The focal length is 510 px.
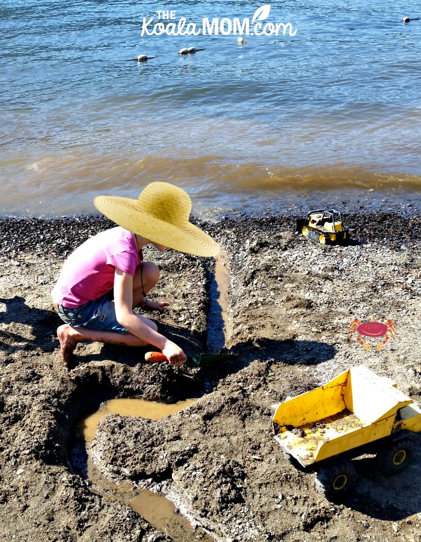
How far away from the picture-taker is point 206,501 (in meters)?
2.99

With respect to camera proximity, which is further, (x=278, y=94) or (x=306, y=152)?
(x=278, y=94)

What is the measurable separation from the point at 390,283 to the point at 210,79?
1031 centimetres

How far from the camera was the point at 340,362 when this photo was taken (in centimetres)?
413

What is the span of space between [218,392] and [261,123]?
331 inches

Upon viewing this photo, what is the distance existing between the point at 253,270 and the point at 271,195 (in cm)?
287

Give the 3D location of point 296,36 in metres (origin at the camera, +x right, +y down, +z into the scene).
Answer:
(3.11, -8.45, 18.44)

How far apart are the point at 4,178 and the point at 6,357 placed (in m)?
5.81

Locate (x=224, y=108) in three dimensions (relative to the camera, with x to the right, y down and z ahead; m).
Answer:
(0.32, -3.82, 12.05)

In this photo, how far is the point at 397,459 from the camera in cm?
315

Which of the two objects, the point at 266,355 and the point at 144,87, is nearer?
the point at 266,355

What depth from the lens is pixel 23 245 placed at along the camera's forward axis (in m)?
6.41

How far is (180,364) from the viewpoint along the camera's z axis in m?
3.70

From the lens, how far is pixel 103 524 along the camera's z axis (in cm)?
283

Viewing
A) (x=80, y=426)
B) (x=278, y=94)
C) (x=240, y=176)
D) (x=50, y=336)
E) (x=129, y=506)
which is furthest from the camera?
(x=278, y=94)

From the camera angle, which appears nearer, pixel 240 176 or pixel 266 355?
pixel 266 355

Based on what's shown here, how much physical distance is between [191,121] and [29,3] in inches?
771

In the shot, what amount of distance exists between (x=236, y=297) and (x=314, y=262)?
1.05m

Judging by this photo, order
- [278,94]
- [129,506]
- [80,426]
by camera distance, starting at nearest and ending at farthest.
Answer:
1. [129,506]
2. [80,426]
3. [278,94]

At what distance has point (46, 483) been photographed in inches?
120

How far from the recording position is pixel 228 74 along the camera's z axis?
14250mm

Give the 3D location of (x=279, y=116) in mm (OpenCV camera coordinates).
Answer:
(1543, -3456, 11445)

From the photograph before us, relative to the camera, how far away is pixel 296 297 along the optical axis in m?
5.06
